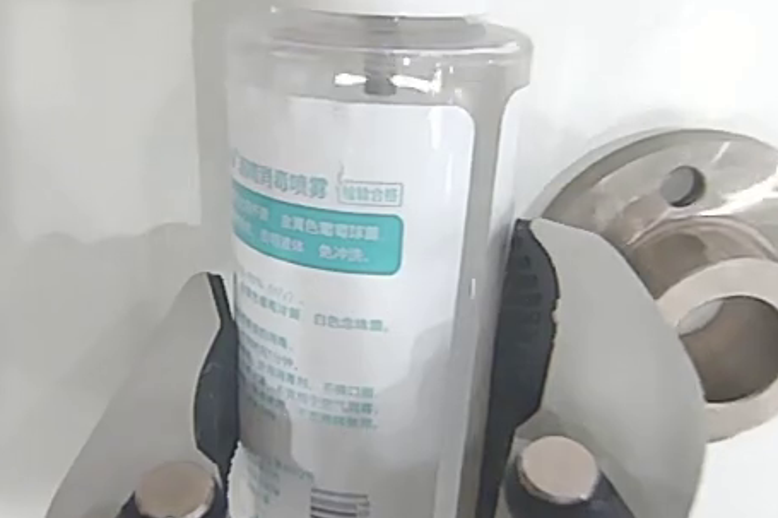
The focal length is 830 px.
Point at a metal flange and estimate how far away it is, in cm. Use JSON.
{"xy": [744, 248], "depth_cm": 12.2}
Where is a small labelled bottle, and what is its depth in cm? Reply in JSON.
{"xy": [373, 84], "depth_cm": 8.7}
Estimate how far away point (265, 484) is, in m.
0.11
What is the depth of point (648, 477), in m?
0.09
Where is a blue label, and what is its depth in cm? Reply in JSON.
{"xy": [305, 235], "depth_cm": 9.6}
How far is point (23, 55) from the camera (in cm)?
12.9
